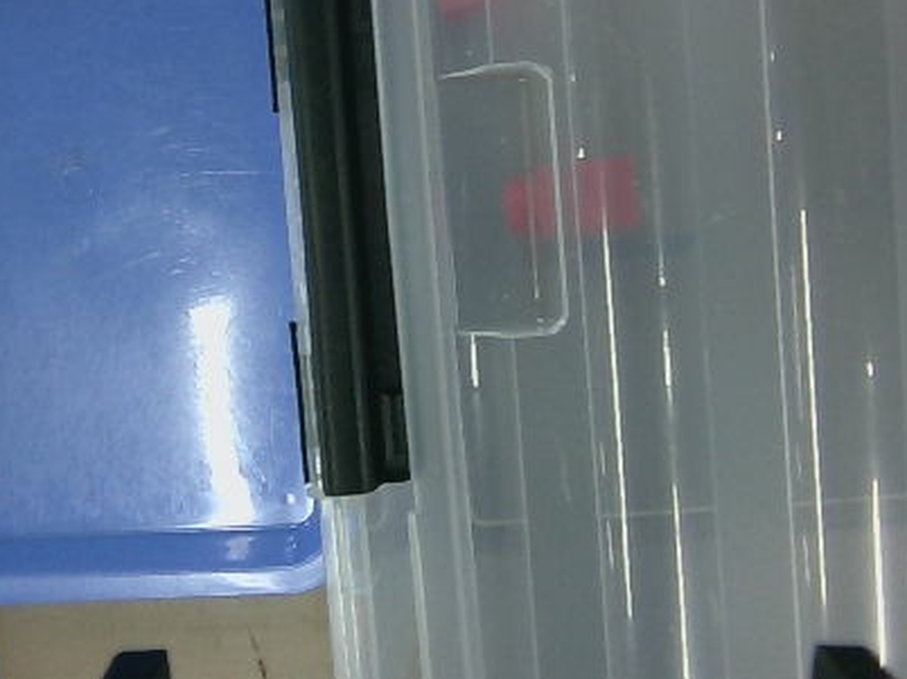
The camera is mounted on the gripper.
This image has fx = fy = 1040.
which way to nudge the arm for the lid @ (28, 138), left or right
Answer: left
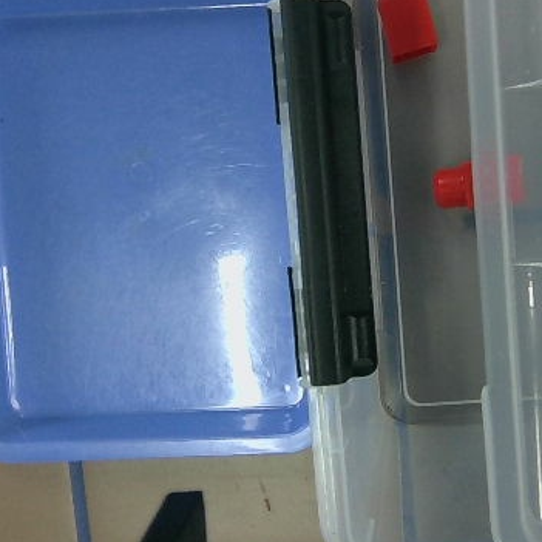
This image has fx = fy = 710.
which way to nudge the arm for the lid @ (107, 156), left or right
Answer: left
